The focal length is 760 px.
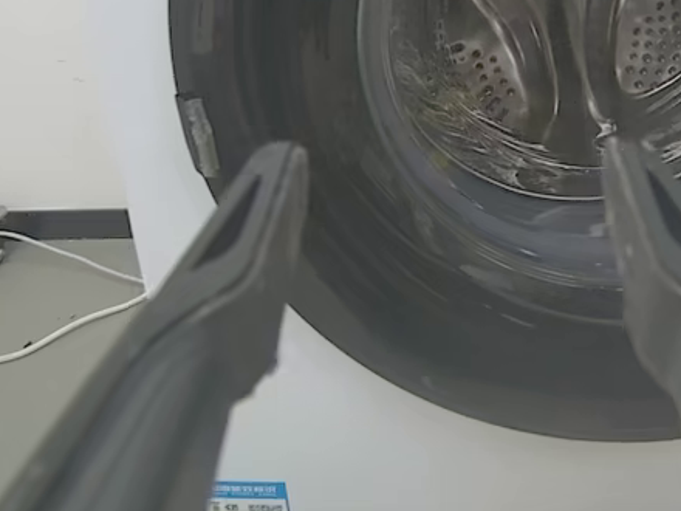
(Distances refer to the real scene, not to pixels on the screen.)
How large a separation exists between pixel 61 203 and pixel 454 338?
2.999 feet

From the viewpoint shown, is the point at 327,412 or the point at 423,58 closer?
the point at 423,58

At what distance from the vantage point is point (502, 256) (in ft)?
1.610

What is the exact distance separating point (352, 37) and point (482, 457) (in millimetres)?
327

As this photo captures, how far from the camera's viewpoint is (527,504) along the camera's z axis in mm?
604

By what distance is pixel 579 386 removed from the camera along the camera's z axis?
480 mm

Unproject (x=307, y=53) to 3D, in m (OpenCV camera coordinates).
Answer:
(-0.020, -0.112, 0.420)

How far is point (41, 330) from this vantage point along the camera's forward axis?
1092mm

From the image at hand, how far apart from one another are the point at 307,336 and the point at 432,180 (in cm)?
13.9

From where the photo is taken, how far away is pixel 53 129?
3.856ft

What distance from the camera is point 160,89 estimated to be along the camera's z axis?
0.457 meters

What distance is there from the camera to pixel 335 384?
1.850 ft

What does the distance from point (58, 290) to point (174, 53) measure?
819mm

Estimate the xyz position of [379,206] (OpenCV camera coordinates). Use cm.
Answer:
(2.3, -2.9, 46.3)

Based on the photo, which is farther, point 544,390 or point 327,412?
point 327,412

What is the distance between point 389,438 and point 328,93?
273 millimetres

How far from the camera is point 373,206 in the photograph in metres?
0.461

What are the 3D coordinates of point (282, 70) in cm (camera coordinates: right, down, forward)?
(-3.3, -10.2, 42.0)

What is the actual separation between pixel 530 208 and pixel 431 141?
0.087 meters

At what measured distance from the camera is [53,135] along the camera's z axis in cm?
117.9

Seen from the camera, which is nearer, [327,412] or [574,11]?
[574,11]
